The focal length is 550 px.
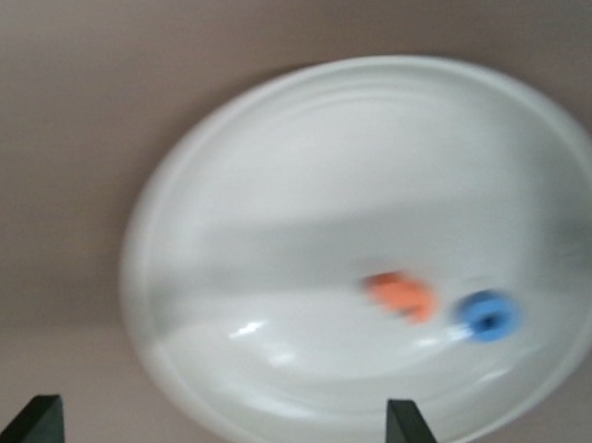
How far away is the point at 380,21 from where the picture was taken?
204 mm

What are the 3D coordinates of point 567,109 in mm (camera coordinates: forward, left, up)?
(222, -108, 45)

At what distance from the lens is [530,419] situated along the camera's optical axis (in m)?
0.298

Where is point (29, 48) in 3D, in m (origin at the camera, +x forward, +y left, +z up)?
(0.202, 0.102, 0.066)

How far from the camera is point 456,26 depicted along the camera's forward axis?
0.675 feet

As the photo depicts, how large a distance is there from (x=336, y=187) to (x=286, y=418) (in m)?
0.124

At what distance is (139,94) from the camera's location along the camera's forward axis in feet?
0.693

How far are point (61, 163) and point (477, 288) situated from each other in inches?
7.52

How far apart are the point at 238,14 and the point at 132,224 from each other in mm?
100

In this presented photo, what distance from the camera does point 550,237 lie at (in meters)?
0.238

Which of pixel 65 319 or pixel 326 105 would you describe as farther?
pixel 65 319

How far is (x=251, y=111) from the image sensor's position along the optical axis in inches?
7.88

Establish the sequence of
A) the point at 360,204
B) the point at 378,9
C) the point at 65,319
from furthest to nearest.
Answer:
the point at 65,319 → the point at 360,204 → the point at 378,9

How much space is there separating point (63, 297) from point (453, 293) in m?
0.182

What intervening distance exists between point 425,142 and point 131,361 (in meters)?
0.176

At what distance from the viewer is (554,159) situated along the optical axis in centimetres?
21.5

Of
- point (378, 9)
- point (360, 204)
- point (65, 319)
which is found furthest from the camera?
point (65, 319)

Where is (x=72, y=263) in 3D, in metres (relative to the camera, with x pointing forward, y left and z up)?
(0.244, 0.102, -0.019)

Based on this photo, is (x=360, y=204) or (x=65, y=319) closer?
(x=360, y=204)

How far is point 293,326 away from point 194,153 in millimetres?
100

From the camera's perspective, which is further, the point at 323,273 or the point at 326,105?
the point at 323,273

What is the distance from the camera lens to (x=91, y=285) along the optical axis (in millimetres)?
250

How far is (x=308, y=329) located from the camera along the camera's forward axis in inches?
10.28
